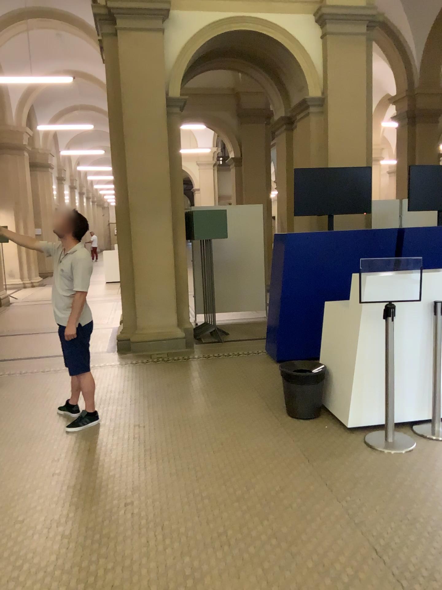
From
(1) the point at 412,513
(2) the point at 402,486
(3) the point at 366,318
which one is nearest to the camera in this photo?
(1) the point at 412,513

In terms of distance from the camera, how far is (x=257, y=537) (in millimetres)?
2412

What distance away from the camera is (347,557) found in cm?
225

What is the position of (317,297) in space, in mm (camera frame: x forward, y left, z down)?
(4082, -802, 34)

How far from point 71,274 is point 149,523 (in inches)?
77.4

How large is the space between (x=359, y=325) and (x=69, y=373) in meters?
2.26

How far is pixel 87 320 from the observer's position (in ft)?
12.7

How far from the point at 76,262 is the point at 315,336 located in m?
2.05

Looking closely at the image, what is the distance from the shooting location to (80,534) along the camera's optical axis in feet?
8.20

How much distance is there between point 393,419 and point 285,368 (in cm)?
93

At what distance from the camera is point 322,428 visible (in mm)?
3688

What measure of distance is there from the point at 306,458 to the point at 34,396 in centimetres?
268

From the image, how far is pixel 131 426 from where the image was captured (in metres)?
3.86

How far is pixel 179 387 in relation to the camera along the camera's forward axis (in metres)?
4.78

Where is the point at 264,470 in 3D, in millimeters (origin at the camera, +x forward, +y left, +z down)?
(3072, -270, 1113)

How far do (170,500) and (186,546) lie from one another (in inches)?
16.7

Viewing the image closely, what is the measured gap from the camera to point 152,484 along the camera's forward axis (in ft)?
9.70

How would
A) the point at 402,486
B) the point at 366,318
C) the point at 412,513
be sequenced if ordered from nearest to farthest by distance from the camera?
the point at 412,513 → the point at 402,486 → the point at 366,318

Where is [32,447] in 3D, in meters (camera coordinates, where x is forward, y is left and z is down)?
(3.55, 1.38, 1.12)

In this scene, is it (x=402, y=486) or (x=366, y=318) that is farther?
(x=366, y=318)

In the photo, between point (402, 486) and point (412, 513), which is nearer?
point (412, 513)

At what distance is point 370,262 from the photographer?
344 cm
